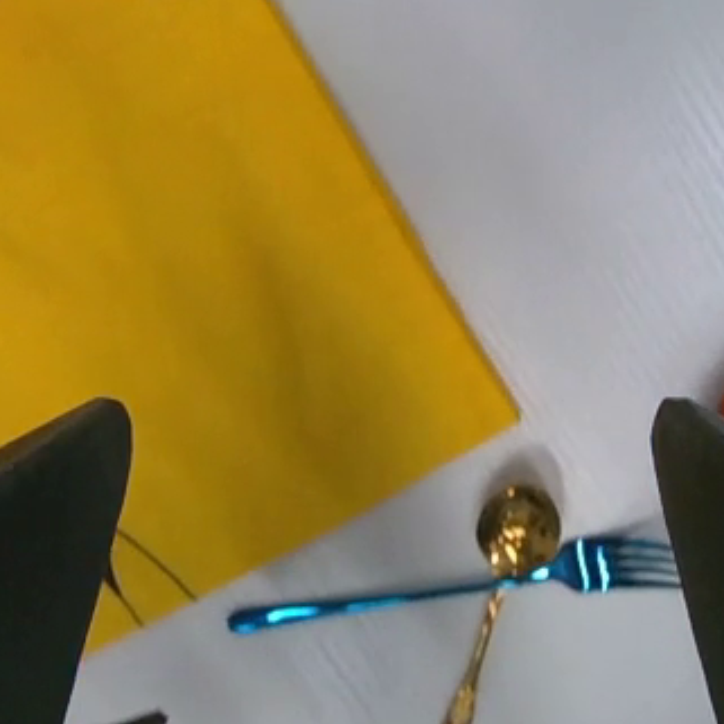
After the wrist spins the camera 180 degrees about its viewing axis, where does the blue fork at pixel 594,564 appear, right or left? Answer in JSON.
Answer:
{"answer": "left"}
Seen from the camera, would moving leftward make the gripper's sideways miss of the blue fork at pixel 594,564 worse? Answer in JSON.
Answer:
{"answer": "yes"}
